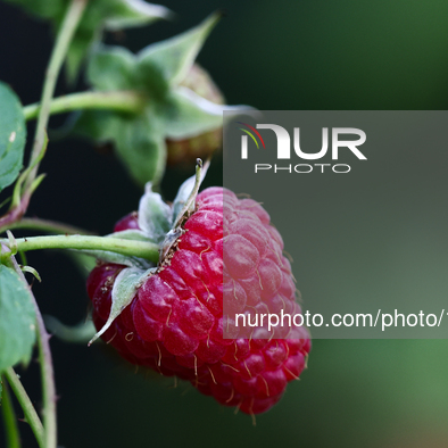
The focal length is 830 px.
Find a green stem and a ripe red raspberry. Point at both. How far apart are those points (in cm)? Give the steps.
Green stem: at (90, 245), depth ≈ 7.2 cm
Ripe red raspberry: at (197, 306), depth ≈ 7.9 cm
Gap in the image plane ≈ 1.1 cm
Depth gap = 7.9 - 7.2 = 0.7 cm
Distance = sqrt(gap in the image plane^2 + depth gap^2) = sqrt(1.1^2 + 0.7^2) = 1.3 cm
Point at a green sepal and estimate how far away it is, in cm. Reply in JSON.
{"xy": [123, 293], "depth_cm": 7.8}
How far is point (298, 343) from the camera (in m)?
0.087
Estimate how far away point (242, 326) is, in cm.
8.1
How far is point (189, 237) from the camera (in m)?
0.081
